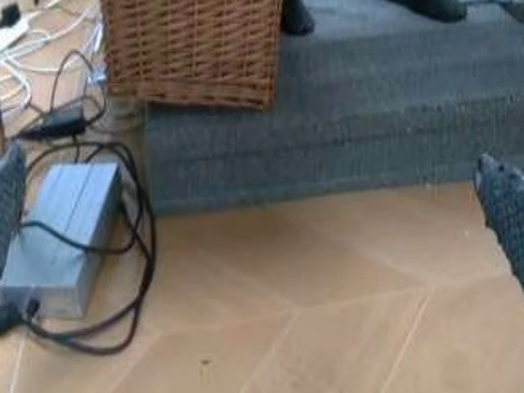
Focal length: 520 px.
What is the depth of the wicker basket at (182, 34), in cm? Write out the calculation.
True size ≈ 28.3 cm
Edges: (108, 30), (278, 41)
Size in the image = sqrt((278 - 108)^2 + (41 - 30)^2) = 170 px
Depth = focal length * true size / size in the image = 520 * 28.3 / 170 = 86.6 cm
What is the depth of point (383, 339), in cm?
69.7
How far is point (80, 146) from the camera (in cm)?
111.2
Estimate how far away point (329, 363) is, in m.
0.68
